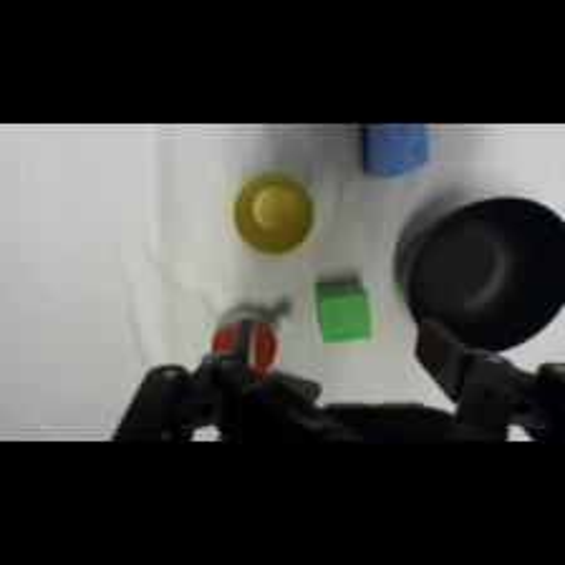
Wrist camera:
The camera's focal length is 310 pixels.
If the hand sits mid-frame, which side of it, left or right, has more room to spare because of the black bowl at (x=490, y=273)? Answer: left
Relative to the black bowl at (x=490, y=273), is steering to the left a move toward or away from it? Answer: away from
